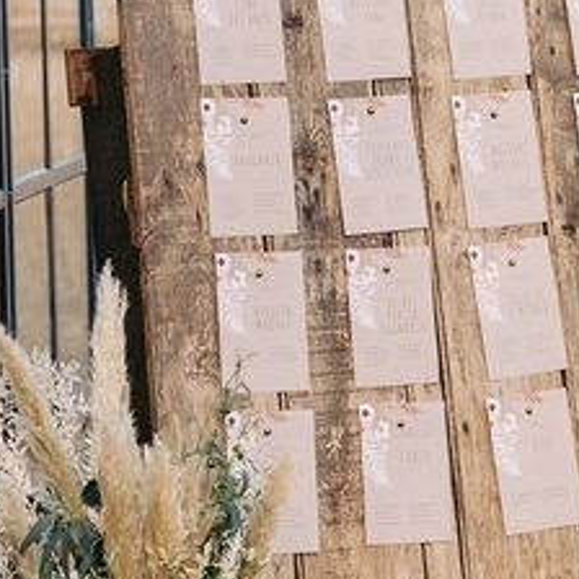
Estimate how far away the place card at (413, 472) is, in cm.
368.6
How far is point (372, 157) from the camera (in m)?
3.707
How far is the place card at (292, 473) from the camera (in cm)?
363.3
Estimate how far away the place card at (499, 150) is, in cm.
376.2
